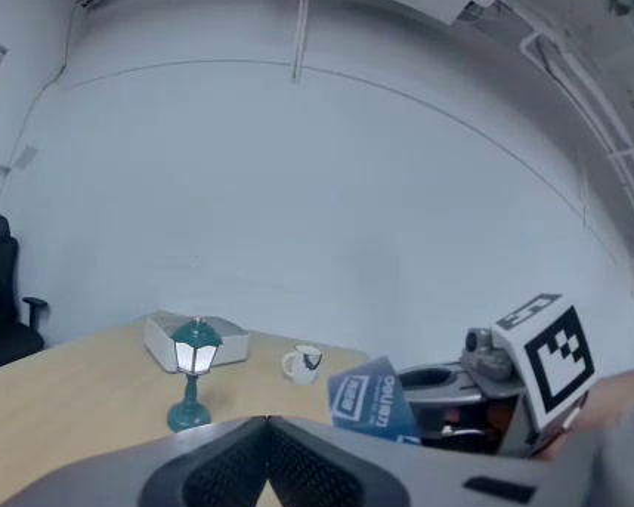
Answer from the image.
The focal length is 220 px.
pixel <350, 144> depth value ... 109.5 cm
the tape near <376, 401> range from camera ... 11.5 cm
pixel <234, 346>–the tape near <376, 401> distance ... 53.0 cm
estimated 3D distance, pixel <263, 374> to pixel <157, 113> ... 137.0 cm
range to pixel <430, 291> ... 109.4 cm
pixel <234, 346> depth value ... 54.4 cm
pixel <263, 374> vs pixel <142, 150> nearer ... Pixel <263, 374>
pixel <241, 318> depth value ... 91.4 cm
